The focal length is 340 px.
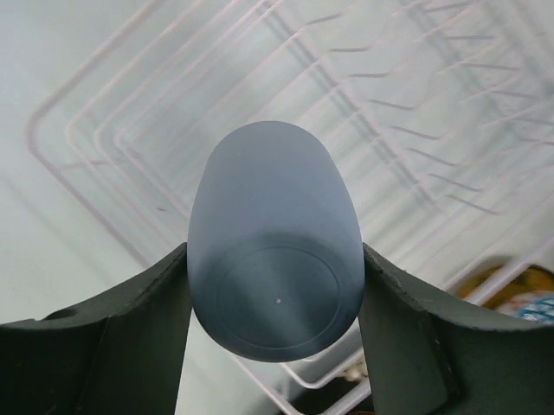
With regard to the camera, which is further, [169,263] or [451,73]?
[451,73]

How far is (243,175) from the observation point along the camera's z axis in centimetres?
11.5

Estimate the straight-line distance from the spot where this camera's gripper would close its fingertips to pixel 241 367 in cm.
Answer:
27.3

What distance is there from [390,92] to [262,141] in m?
0.24

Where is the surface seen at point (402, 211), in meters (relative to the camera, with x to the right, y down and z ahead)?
(0.128, 0.001, 0.350)

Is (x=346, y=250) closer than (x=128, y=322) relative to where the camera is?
No

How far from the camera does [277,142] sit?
0.14m

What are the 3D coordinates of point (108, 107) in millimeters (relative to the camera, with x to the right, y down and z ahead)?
(-166, -99, 324)

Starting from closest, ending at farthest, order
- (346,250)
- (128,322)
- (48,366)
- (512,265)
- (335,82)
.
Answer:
(48,366) → (128,322) → (346,250) → (335,82) → (512,265)

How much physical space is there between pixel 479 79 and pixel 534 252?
193 mm

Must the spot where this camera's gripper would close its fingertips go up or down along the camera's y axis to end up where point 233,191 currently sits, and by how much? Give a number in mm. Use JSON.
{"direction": "up", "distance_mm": 24}

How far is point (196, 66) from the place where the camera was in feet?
1.06

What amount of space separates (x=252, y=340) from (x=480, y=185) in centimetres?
33.3

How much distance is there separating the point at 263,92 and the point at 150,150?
0.12 meters

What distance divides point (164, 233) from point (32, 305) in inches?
6.33

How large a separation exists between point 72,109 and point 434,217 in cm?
37.9

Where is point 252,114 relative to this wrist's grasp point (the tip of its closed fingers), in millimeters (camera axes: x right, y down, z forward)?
(-25, -111, 181)

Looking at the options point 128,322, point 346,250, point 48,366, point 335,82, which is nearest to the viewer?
point 48,366

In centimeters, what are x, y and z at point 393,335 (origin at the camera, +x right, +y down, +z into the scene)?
(3.0, 3.3, 9.0)

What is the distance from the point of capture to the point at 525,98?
33.7 centimetres

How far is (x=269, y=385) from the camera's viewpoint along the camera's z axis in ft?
1.23

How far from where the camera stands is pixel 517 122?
1.116ft

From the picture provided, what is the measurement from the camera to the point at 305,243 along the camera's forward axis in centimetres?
9.4

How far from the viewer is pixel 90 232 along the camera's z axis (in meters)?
0.34

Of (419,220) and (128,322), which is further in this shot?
(419,220)

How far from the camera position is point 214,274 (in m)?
0.10

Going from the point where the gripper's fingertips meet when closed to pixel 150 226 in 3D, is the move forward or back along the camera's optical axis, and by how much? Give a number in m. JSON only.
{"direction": "forward", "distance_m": 0.193}
